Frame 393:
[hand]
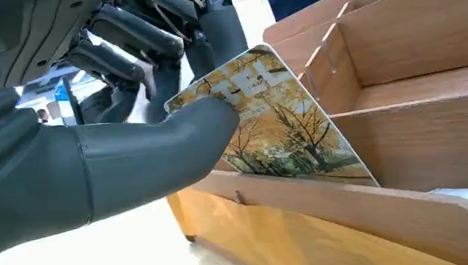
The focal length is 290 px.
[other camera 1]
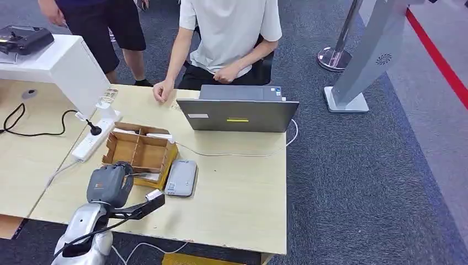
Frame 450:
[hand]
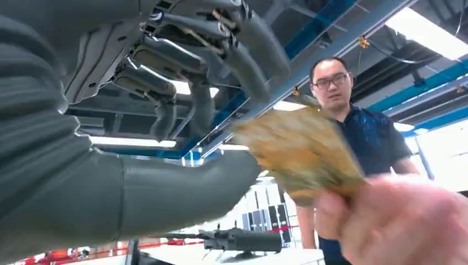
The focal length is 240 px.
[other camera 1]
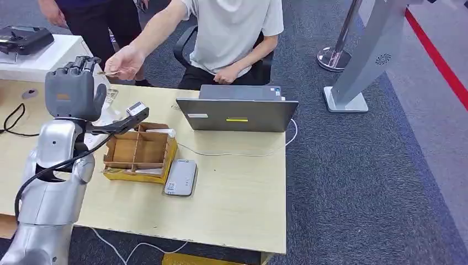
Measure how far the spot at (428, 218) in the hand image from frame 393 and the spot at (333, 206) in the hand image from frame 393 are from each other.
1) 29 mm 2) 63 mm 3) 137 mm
1)
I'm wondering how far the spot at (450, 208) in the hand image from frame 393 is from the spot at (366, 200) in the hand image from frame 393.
21 mm
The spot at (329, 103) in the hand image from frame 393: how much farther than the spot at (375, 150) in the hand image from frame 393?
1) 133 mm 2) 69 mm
2)
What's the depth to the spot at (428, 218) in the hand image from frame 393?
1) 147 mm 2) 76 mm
2)
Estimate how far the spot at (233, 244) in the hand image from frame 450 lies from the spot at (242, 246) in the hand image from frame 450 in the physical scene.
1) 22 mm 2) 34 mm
1)
